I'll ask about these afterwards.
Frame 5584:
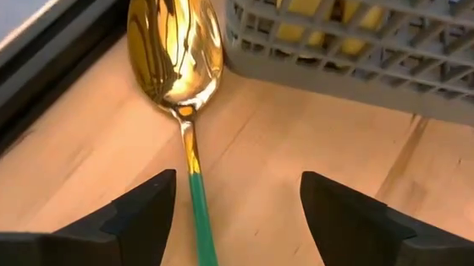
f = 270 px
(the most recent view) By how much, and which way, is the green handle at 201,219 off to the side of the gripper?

0.013m left

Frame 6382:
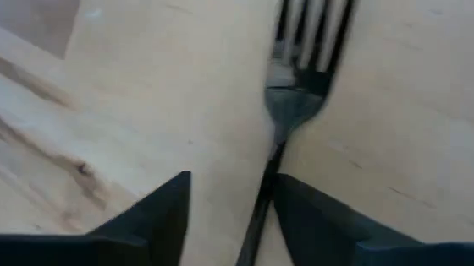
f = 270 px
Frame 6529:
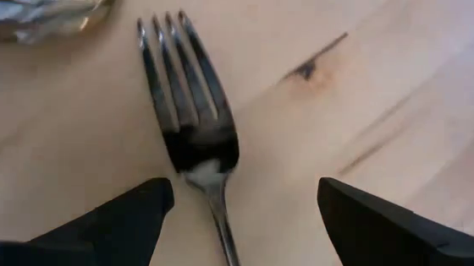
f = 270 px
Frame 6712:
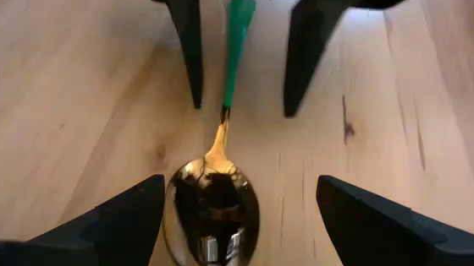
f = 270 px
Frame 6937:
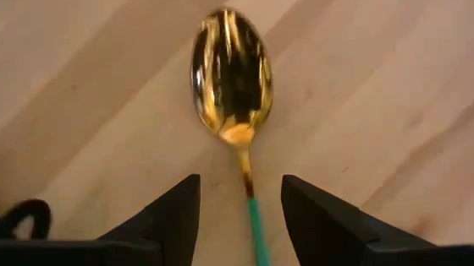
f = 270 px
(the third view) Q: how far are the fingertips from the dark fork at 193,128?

0.033m

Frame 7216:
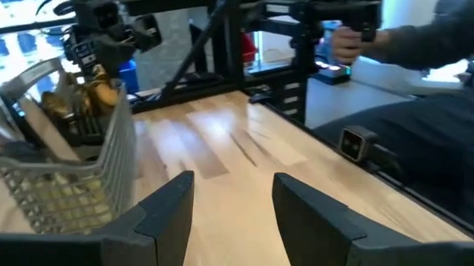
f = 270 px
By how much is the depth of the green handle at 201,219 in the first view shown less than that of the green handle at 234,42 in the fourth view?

0.078m

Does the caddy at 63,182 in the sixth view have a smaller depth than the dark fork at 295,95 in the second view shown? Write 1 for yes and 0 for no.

0

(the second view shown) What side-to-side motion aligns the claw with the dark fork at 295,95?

0.018m right

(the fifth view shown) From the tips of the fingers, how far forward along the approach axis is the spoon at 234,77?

0.034m

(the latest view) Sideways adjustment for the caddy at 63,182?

0.152m left

